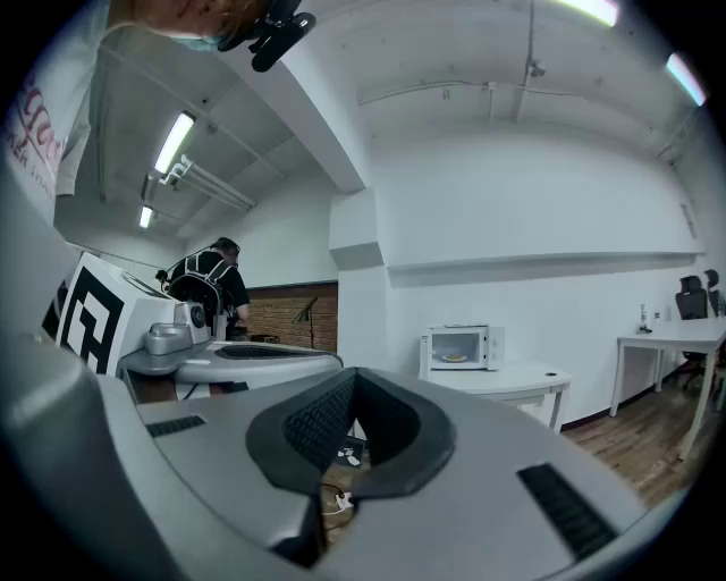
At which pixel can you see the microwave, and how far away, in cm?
(461,345), 108.3 cm

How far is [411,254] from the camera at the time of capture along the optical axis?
125.4 cm

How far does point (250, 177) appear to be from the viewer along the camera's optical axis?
2066 mm

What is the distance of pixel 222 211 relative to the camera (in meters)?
2.659

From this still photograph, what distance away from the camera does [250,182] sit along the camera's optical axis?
2.148m

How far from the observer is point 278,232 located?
192.9 cm

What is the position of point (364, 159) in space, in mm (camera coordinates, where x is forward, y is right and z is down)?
(1341, 13, -1160)

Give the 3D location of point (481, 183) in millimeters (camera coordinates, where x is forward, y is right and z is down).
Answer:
(1118, 973, -860)

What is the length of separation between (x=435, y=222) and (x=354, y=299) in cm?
86.5

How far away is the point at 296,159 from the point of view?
1904 mm

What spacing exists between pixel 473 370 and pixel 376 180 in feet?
5.592

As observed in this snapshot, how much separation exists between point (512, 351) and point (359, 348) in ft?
3.857

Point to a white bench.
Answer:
(517, 380)

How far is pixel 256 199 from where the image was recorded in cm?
231.8

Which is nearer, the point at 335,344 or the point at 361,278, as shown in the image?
the point at 361,278

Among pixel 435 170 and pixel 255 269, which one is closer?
pixel 435 170

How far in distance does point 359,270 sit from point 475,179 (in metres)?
1.255

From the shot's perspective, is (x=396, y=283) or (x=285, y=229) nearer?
(x=396, y=283)

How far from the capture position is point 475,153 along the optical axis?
1.158 meters
